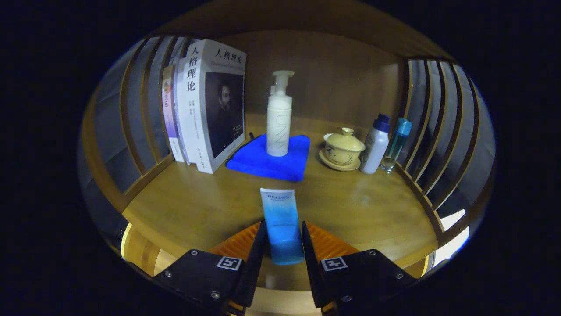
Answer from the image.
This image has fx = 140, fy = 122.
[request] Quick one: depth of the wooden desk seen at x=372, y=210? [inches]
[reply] 6.9 inches.
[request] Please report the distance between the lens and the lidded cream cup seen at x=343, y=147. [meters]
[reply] Its depth is about 0.228 meters.
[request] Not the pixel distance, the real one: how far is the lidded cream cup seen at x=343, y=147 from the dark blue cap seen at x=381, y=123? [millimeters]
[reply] roughly 90 millimeters
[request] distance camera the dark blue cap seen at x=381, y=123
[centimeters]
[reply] The camera is 20.0 centimeters from the dark blue cap seen at x=381, y=123.
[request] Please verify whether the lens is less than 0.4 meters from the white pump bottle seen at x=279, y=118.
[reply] Yes
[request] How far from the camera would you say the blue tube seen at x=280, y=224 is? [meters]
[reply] Estimated at 0.129 meters.
